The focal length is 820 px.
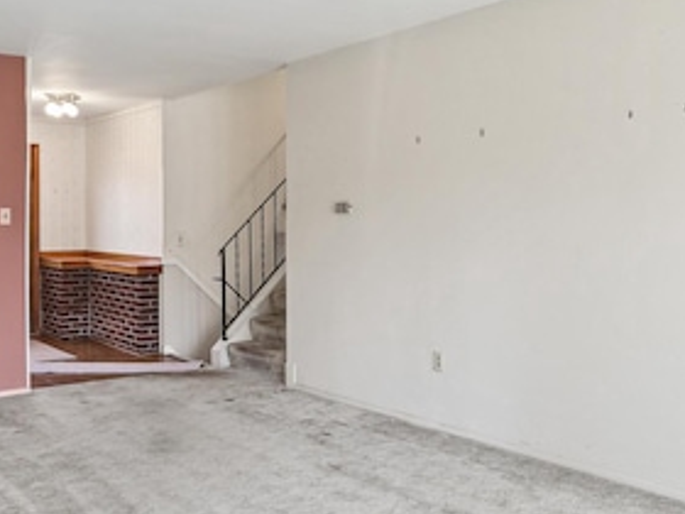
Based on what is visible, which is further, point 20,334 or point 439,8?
point 20,334

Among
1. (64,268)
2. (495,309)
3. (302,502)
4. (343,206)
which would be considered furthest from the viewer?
(64,268)

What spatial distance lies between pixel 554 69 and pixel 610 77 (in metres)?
0.33

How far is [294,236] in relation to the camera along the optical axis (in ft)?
19.2

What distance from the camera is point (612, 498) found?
146 inches

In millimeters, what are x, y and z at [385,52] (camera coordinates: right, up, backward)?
(257, 1280, -5120)

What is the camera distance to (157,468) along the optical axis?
13.1 feet

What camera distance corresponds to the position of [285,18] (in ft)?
15.1

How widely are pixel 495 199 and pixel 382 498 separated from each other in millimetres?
1707

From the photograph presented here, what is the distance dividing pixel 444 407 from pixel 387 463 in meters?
0.76

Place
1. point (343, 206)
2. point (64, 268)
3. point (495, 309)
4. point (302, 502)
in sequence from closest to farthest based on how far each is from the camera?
point (302, 502) → point (495, 309) → point (343, 206) → point (64, 268)

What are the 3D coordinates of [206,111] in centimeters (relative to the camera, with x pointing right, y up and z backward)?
(-128, 136, -754)

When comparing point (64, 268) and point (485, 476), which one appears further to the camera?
point (64, 268)

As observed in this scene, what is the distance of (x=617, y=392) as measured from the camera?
394cm

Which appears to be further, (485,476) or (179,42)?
(179,42)

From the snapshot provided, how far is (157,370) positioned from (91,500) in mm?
3118

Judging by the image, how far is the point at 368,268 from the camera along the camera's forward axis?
5.28 metres

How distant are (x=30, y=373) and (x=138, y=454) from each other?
7.78 ft

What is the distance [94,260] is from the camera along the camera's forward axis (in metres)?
8.17

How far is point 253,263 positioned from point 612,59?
14.0ft

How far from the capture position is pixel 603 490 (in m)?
3.81

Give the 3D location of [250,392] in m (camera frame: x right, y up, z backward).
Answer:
(-0.65, -0.94, -5.76)

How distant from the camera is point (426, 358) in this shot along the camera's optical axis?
16.1 ft
